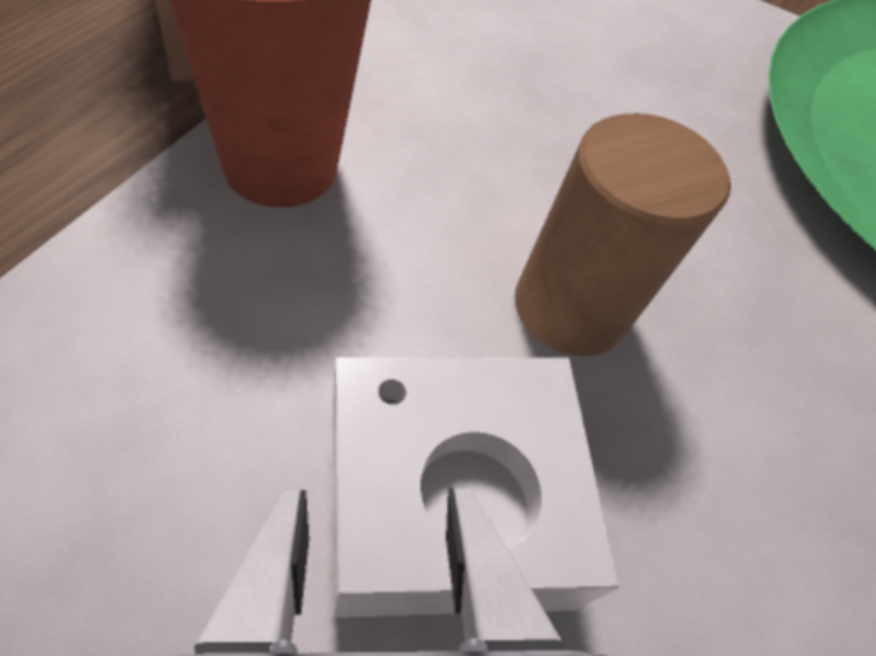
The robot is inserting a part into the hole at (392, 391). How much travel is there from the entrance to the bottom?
0.015 m
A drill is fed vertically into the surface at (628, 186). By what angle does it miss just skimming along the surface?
90°
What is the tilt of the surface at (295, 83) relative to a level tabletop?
84°
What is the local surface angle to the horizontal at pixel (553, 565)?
0°
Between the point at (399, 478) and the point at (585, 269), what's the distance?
0.094 m
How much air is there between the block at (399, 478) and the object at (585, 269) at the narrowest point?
0.025 m
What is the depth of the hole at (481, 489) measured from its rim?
0.016 m
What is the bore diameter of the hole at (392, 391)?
0.009 m
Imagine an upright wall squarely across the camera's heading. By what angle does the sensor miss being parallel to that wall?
57°
